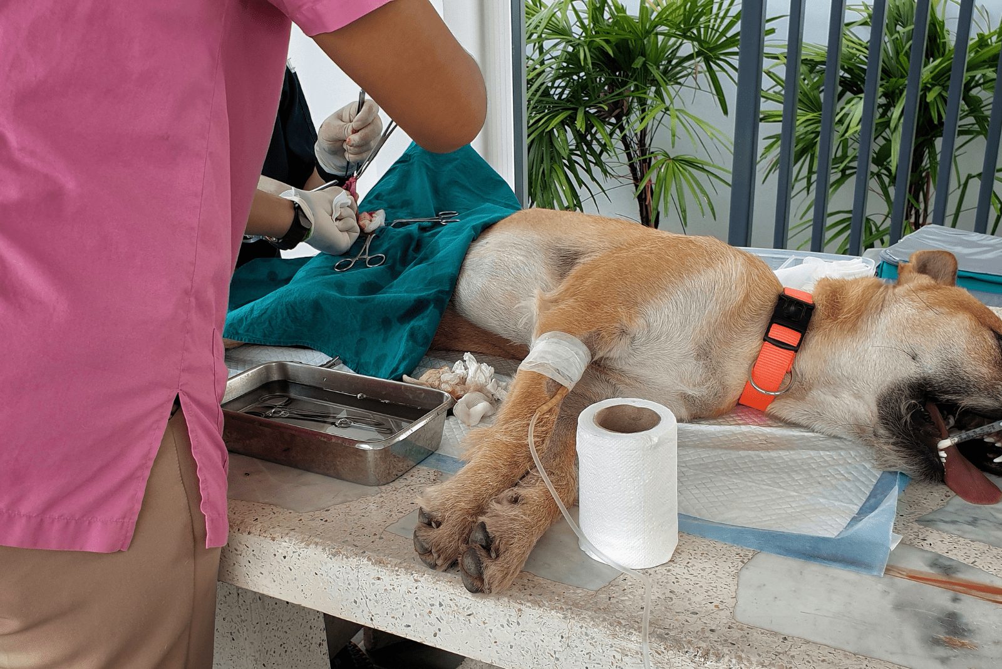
Operator: Need the white paper towel roll's length. (in centimetres) Reply in plain English.
Robot: About 12.1 centimeters.
Operator: What's the minimum gripper opening that fits around the white paper towel roll (centimetres)? Reply in plain English.
Robot: Looks like 7.0 centimeters.
Operator: How far off is the surgical instrument in tray at pixel column 313, row 414 from whoever took this picture (centimetres)? Reply in plain English.
Robot: It's about 93.2 centimeters away.
Operator: Please tell me whether the stainless steel instrument tray at pixel column 351, row 430 or the white latex glove at pixel column 328, row 217 is farther from the camera. Reply in plain English.
Robot: The white latex glove, it's more distant.
Operator: For a two-finger grasp, how wide is the white latex glove at pixel column 328, row 217 (centimetres)? Reply in plain English.
Robot: About 9.0 centimeters, judging by the image.
